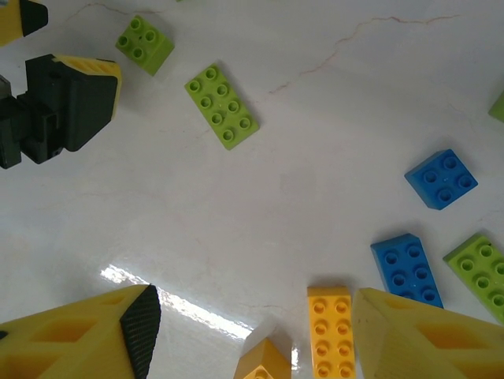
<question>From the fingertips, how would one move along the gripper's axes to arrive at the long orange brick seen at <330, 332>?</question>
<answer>2.3 in to the right / 4.9 in down / 3.5 in forward</answer>
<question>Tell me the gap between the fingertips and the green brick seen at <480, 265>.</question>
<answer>Approximately 8.3 in</answer>
